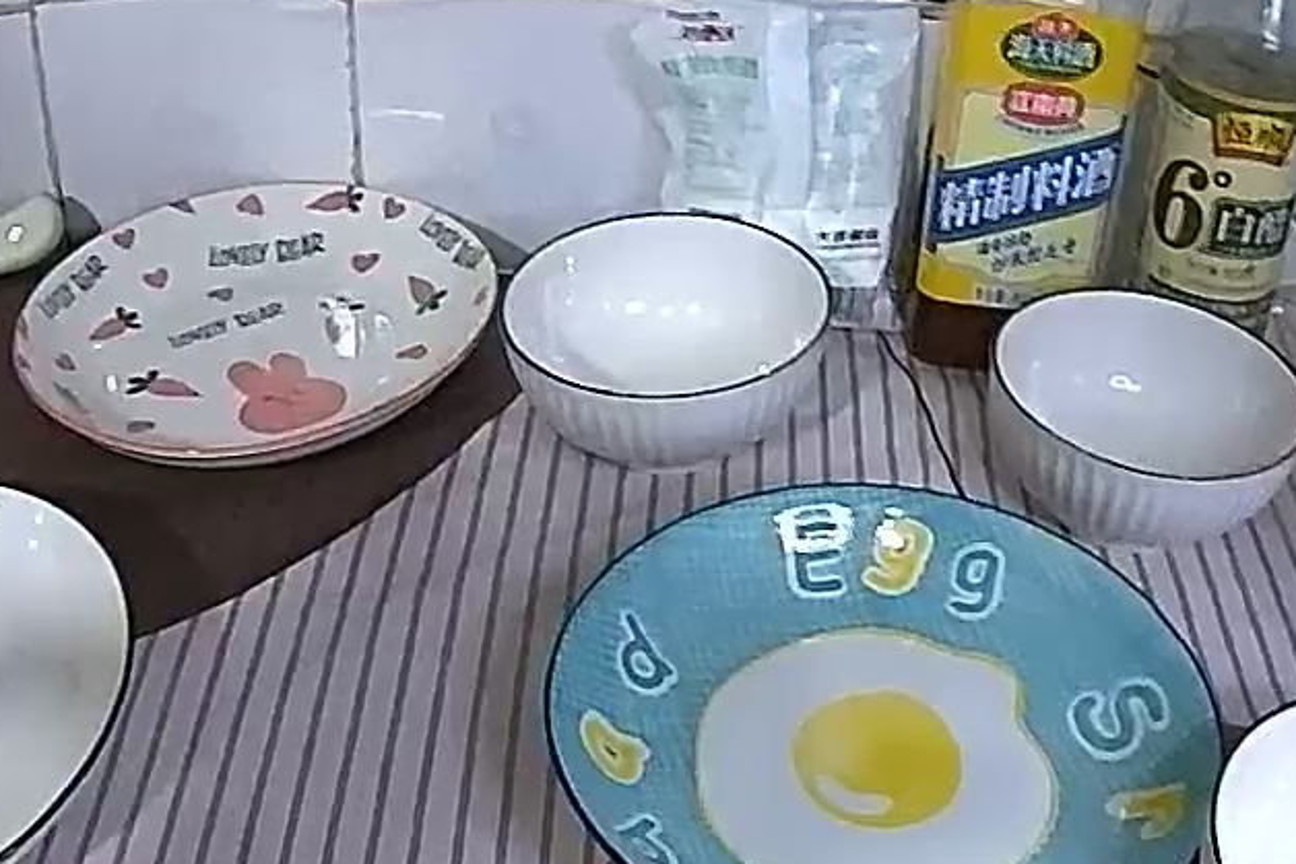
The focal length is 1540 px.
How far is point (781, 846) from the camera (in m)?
0.433
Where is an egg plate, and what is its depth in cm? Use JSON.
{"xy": [886, 737], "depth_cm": 46.5}
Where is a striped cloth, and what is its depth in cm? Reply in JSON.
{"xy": [335, 737], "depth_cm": 45.9}
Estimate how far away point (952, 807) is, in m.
0.447
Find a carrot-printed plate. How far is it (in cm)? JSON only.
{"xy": [267, 318], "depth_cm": 61.6}
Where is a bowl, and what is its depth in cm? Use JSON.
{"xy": [667, 337], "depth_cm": 59.0}
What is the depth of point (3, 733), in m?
0.433
